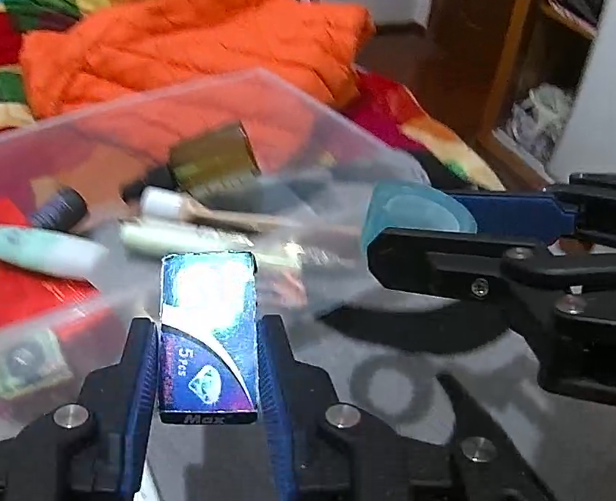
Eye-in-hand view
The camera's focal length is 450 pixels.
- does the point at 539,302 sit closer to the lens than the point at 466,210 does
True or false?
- True
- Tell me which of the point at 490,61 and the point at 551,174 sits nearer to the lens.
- The point at 551,174
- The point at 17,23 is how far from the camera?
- Roughly 22.7 inches
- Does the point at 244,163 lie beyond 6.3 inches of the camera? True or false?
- True
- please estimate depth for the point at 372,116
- Roughly 25.5 inches
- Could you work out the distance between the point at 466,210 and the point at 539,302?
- Roughly 2.7 inches
